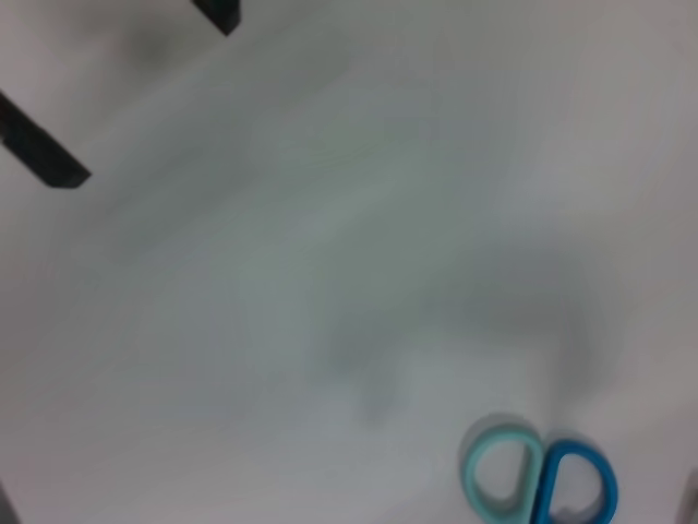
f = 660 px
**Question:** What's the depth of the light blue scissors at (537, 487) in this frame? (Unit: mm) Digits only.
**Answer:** 231

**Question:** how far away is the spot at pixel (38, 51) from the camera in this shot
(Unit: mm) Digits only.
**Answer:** 275

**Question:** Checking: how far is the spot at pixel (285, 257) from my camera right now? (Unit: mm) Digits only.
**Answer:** 253

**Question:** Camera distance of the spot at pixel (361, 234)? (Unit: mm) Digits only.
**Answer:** 249

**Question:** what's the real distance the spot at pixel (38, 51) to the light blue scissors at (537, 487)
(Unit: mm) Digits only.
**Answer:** 258

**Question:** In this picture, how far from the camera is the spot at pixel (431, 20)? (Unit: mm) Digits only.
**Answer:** 247

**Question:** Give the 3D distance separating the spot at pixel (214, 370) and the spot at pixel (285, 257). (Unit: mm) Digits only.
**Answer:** 52

